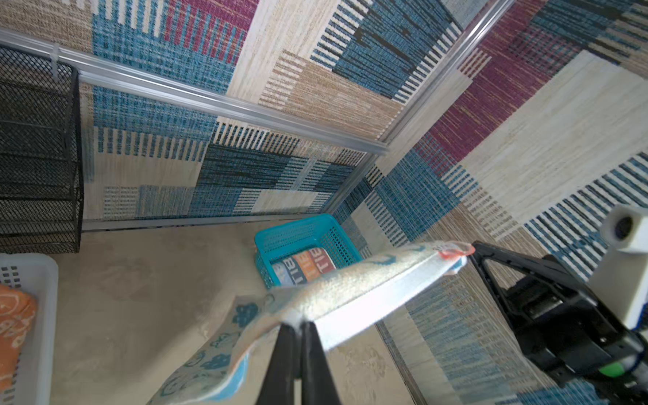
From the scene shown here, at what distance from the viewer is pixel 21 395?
0.34 metres

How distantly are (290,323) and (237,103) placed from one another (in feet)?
1.55

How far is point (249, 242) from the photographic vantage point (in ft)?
2.49

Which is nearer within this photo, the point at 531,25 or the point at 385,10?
the point at 385,10

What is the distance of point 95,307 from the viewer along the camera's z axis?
450 millimetres

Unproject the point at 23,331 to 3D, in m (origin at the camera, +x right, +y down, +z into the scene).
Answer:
(-0.491, 0.199, 0.355)

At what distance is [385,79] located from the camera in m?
0.67

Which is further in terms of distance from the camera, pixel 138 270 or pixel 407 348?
pixel 407 348

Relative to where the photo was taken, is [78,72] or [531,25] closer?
[78,72]

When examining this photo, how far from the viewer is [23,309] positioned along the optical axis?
1.194 ft

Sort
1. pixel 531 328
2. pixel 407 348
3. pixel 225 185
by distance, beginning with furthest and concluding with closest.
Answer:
pixel 407 348
pixel 225 185
pixel 531 328

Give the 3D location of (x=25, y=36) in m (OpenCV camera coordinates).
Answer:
(-0.393, -0.205, 0.278)

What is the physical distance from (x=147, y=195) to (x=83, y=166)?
0.475 ft

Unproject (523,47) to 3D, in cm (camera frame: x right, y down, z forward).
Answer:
(46.2, -33.9, 61.4)

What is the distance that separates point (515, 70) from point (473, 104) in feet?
0.33

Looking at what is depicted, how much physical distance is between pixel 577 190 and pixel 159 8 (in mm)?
833

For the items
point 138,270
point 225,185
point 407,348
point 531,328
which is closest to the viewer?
point 531,328

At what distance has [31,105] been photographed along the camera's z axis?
30.5cm

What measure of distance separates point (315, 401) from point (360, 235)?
92.4 centimetres

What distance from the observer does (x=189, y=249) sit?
0.63 metres

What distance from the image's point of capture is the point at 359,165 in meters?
0.94

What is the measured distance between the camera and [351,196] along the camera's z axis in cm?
100.0

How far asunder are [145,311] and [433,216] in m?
0.78
